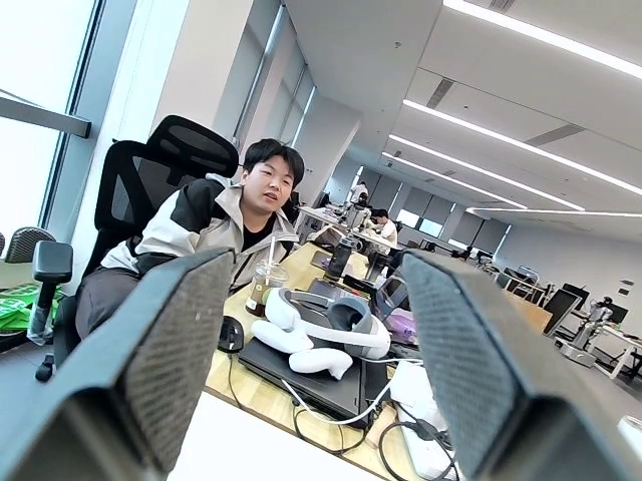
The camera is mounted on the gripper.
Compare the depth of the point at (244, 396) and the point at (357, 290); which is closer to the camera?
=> That would be the point at (244, 396).
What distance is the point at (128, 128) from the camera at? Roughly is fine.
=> Depth: 129 centimeters.
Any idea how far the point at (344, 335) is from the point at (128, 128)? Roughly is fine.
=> The distance is about 127 centimeters.
